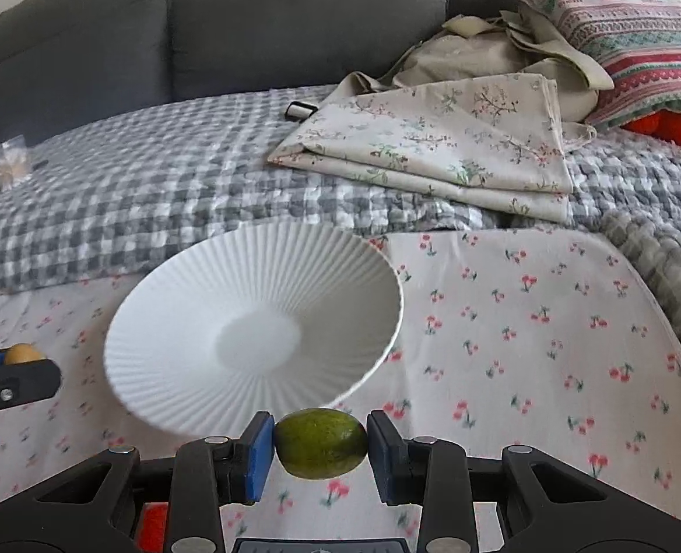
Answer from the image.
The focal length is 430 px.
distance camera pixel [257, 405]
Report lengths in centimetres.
25 cm.

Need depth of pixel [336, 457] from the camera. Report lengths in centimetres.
12 cm.

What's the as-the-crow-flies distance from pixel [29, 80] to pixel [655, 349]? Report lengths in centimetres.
125 cm.

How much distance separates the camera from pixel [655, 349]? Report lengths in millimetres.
241 mm.

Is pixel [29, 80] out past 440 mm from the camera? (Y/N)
Y.

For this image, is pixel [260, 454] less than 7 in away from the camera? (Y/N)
Y.

